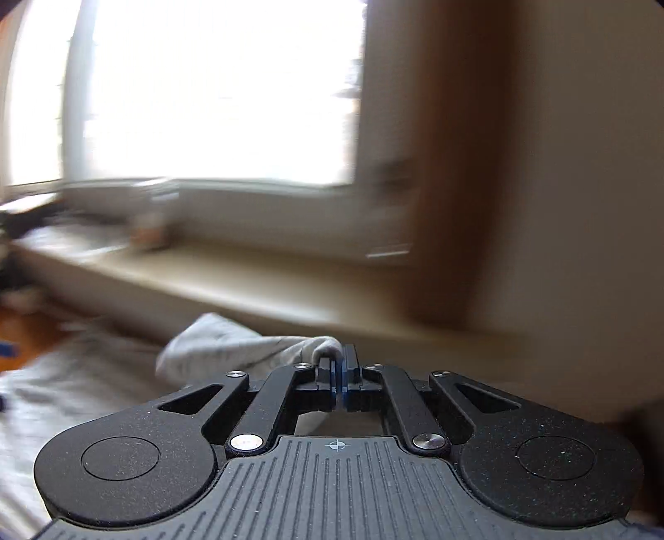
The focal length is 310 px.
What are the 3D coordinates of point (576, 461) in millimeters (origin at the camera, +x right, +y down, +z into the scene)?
(49, 39, 42)

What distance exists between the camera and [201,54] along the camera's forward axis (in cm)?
32.1

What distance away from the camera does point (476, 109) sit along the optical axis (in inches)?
6.92

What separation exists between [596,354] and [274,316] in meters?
0.315

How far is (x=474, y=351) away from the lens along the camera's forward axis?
224 mm

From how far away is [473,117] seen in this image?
179 millimetres

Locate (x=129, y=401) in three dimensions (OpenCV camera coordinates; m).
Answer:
(-0.219, 0.128, 0.246)

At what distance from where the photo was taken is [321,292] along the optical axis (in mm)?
286

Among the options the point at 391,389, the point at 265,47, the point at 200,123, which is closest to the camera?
the point at 391,389

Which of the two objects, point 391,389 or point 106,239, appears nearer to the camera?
point 391,389

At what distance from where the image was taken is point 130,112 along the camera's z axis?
0.372 m

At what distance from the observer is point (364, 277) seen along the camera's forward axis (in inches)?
12.69

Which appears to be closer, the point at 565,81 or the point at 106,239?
the point at 565,81

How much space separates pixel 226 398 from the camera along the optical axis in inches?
2.78

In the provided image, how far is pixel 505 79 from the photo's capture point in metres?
0.159

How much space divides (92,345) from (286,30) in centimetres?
45.9

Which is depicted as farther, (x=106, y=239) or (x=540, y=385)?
(x=106, y=239)

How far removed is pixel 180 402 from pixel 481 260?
213 mm

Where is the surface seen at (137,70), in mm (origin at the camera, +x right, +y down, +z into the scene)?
(-335, -338, 340)

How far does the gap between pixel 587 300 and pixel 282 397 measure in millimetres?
270

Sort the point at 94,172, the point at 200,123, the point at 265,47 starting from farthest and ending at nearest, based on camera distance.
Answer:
the point at 94,172, the point at 200,123, the point at 265,47

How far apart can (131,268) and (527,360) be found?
0.402 metres

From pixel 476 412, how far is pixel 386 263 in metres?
0.289
